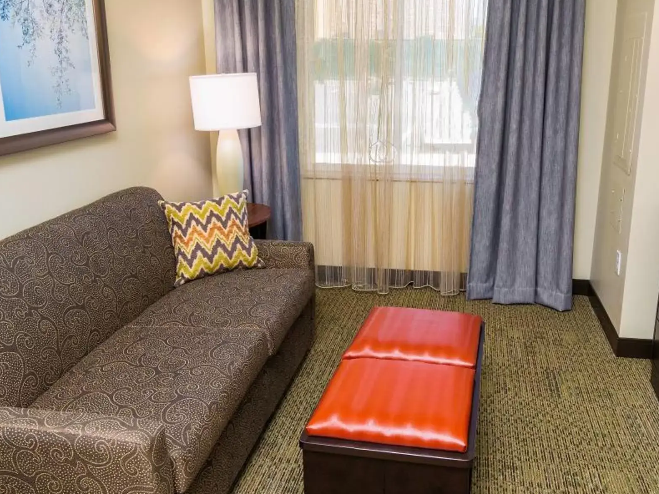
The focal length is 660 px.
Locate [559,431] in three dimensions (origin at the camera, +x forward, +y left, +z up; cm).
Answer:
(257, -92, -74)

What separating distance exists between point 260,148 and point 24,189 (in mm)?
1663

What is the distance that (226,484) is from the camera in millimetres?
2177

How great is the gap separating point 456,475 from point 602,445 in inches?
39.1

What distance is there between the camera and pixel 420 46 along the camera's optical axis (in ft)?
12.0

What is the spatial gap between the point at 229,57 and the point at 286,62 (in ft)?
1.16

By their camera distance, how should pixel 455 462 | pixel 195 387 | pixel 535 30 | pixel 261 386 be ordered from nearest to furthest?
pixel 455 462
pixel 195 387
pixel 261 386
pixel 535 30

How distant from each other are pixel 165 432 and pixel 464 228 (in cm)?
258

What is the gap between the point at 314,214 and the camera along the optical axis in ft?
13.6

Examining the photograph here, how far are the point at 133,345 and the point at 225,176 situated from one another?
143cm

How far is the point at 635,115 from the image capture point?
9.76ft

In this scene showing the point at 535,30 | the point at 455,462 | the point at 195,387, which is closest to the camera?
the point at 455,462

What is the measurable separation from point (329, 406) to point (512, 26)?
2478 mm

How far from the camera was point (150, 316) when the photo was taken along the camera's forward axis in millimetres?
2669

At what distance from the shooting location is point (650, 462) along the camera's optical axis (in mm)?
2363

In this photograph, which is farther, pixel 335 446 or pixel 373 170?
pixel 373 170

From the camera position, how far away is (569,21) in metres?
3.39

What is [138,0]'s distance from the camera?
3.26m

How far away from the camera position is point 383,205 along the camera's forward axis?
156 inches

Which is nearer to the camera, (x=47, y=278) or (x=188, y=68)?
(x=47, y=278)

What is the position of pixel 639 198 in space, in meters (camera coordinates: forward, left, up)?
(2.94, -1.44, 0.23)

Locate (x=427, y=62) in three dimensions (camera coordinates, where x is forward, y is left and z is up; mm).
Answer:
(3670, -558, 1046)

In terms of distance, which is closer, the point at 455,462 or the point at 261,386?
the point at 455,462
